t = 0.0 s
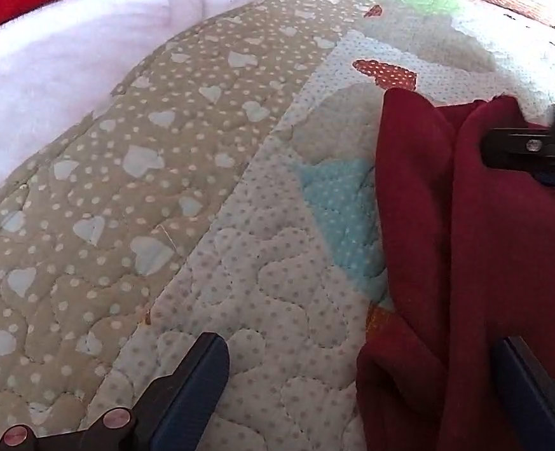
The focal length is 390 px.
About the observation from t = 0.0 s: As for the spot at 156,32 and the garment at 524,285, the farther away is the spot at 156,32.
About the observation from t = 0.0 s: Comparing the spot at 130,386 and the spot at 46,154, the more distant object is the spot at 46,154.
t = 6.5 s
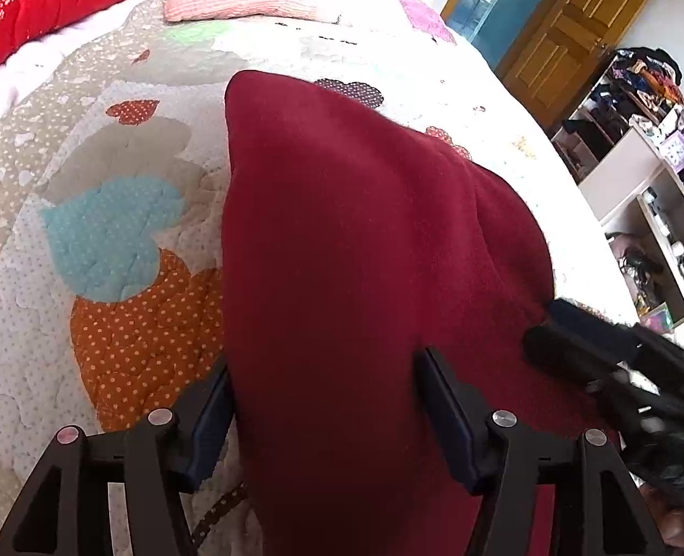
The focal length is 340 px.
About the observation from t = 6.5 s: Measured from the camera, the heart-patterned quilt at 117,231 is 0.179 m away.
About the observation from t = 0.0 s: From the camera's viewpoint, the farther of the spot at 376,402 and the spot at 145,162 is the spot at 145,162.
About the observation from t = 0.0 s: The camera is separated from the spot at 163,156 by 0.185 m.
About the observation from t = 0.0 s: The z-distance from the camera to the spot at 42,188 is 0.164 m.
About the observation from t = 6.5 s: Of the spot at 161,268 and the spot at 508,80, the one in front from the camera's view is the spot at 161,268.
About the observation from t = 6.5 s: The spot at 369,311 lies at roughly 0.114 m from the camera.
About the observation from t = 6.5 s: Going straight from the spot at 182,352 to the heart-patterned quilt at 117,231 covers 0.095 m.
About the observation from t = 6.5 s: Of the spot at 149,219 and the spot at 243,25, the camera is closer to the spot at 149,219.
